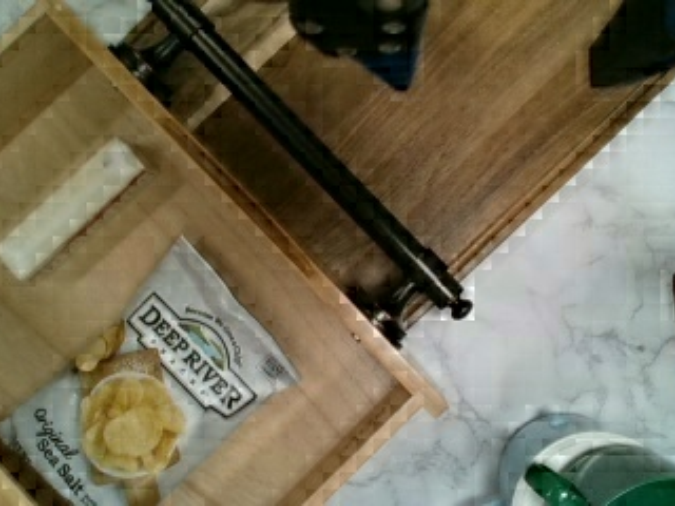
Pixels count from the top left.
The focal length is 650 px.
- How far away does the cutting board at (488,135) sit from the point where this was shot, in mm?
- 484 mm.
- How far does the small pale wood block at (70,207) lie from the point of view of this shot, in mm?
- Somewhere near 457 mm.
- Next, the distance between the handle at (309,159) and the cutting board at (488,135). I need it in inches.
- Best guess: 5.9 in.
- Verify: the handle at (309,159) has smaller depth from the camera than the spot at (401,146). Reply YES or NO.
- YES
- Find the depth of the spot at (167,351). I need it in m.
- Approximately 0.448 m.
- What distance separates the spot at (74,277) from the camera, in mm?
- Somewhere near 489 mm.
